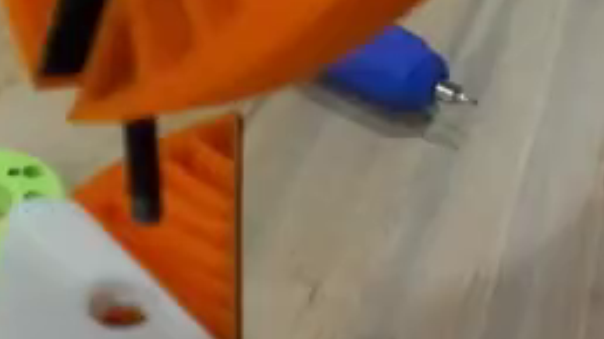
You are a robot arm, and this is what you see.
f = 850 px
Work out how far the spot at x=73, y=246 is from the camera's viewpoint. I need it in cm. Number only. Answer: 11.8
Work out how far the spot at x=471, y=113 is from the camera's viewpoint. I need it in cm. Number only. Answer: 50.3
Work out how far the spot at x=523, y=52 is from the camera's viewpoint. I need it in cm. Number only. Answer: 56.0
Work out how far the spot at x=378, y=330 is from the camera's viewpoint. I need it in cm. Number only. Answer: 37.0
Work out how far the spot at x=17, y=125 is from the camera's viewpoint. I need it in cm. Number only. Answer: 45.2
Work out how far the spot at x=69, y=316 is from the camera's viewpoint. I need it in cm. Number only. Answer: 11.1
